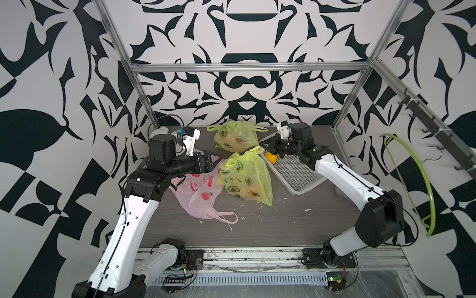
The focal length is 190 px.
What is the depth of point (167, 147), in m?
0.483
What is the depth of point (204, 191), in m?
0.937
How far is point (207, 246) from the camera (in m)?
0.791
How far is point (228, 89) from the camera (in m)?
1.074
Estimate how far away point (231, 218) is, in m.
0.859
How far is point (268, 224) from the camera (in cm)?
84.7
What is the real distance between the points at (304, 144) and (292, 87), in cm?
54.5
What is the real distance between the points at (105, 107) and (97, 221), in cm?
70.0
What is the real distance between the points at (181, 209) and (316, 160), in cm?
62.8
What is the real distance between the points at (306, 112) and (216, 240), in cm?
89.6
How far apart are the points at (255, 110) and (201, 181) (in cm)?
54.5
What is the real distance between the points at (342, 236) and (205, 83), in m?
0.922
